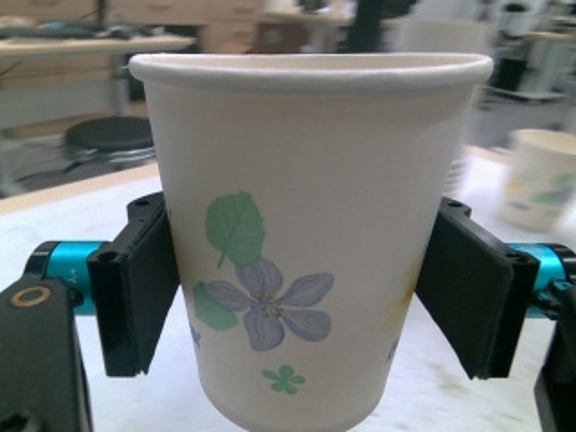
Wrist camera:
farther from camera: the point at x=528, y=161 or the point at x=209, y=189? The point at x=528, y=161.
Is it the case that the point at x=98, y=81 lies farther from the camera than the point at x=571, y=411? Yes.
What's the spatial distance between the point at x=528, y=161 and the point at x=272, y=270? 36.6 cm.
The point at x=373, y=65 vs the point at x=272, y=270, which is nearer the lens? The point at x=272, y=270.
What's the range from the camera to the point at x=441, y=242? 9.2 cm.
